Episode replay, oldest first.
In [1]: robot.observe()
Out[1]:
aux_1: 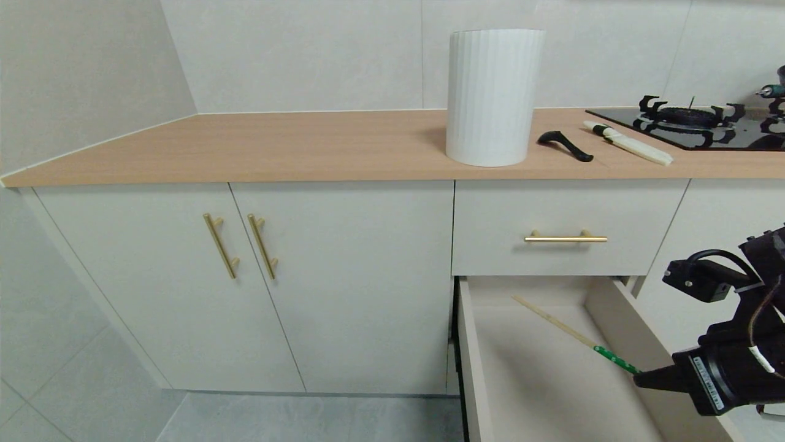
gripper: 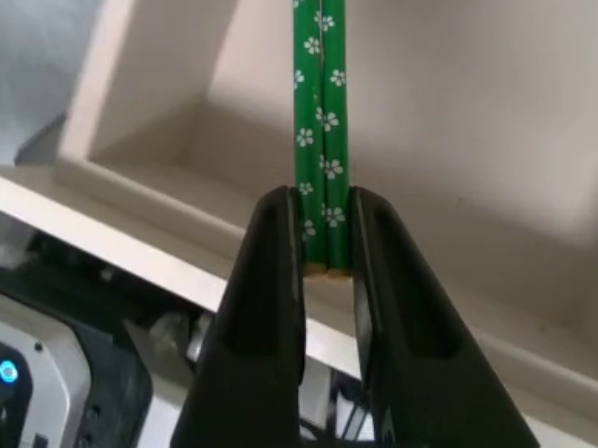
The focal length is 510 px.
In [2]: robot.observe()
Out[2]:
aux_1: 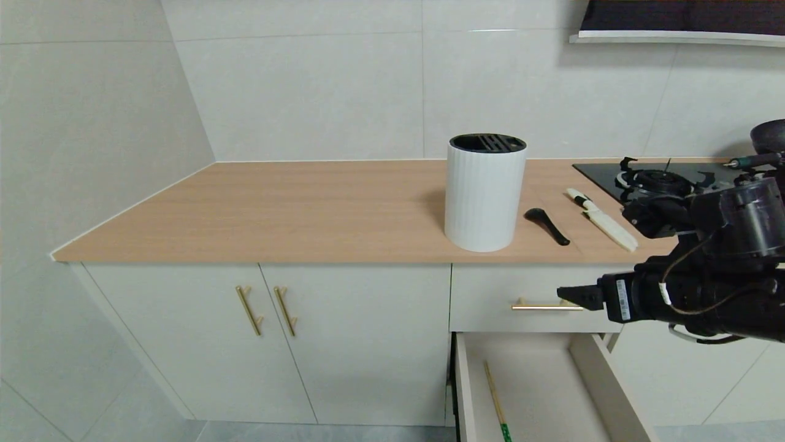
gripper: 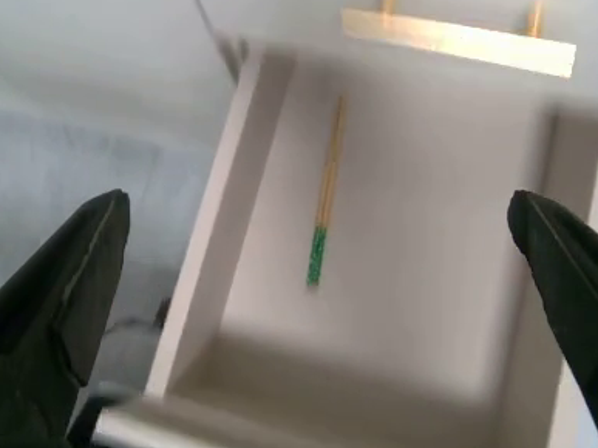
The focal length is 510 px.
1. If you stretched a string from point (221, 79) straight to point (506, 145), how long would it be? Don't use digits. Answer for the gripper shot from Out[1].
Two hundred thirty-five millimetres.
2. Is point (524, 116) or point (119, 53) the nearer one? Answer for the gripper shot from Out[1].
Point (119, 53).
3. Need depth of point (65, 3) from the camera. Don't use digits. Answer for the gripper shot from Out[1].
Eight hundred twenty millimetres.
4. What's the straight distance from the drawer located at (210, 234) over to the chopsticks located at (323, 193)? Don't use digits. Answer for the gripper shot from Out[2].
One hundred sixty-nine millimetres.
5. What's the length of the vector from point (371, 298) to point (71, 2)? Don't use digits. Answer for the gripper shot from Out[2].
Four hundred twenty-four millimetres.
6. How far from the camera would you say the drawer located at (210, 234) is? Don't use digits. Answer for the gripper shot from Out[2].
Four hundred ninety millimetres.
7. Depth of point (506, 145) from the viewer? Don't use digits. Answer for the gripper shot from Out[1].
Three hundred eighty-five millimetres.
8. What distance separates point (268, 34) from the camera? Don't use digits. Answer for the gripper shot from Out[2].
Three hundred ninety-nine millimetres.
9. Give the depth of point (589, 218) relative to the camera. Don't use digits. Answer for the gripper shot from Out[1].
Three hundred seventy-three millimetres.
